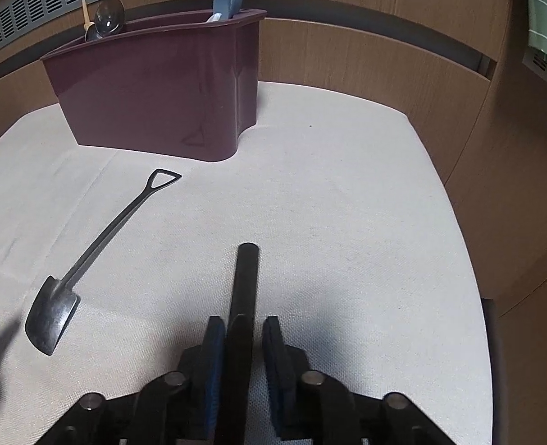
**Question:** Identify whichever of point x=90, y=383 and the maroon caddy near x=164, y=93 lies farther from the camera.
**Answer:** the maroon caddy near x=164, y=93

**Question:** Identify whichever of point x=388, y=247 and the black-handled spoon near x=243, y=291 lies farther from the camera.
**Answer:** point x=388, y=247

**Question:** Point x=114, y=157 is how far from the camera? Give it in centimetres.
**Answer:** 20.5 centimetres

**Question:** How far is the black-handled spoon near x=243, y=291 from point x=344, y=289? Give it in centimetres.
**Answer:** 5.2 centimetres

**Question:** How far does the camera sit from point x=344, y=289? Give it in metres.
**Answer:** 0.137 metres

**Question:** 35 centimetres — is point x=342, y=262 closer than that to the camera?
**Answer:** yes

